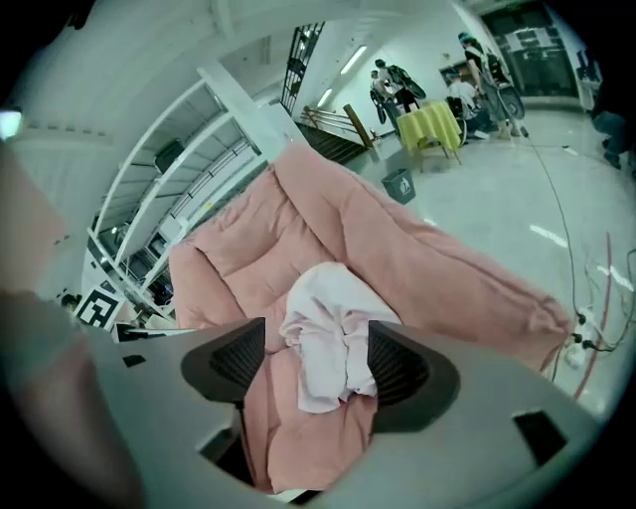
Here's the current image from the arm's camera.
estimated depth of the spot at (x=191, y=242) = 43.4cm
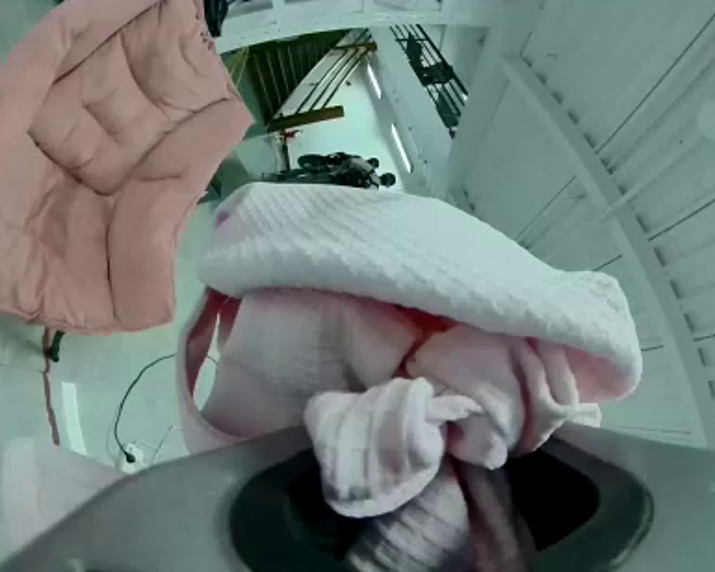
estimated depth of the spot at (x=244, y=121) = 88.8cm
